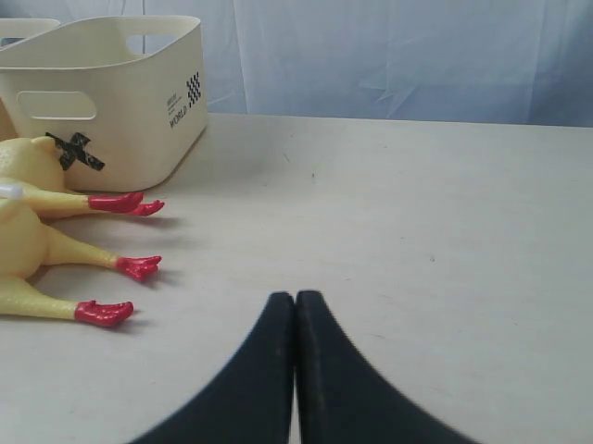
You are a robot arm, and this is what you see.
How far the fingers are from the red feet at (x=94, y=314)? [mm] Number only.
272

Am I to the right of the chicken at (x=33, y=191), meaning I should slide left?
Yes

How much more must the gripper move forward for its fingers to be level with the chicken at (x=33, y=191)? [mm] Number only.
285

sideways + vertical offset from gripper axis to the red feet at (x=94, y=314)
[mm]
148 to the left, then 123 down

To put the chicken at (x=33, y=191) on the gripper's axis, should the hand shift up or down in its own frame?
down

